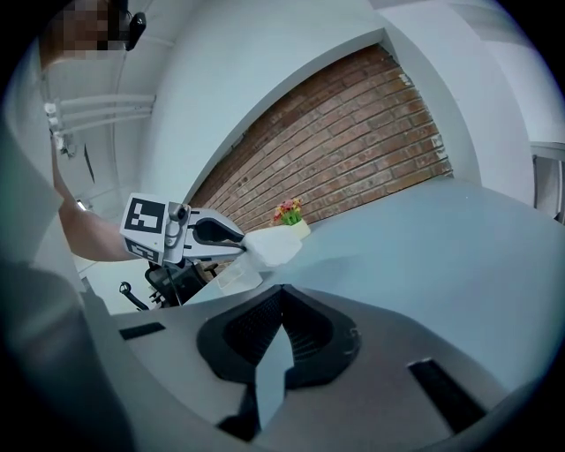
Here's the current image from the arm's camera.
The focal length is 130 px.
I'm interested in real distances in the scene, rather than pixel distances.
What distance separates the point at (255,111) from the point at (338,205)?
around 63.8 cm

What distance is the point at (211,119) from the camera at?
around 64.4 cm

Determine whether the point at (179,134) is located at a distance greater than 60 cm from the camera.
yes

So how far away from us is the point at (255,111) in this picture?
around 55.1 cm

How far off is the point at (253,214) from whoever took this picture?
around 93.5 cm

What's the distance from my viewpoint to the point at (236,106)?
around 54.7 cm

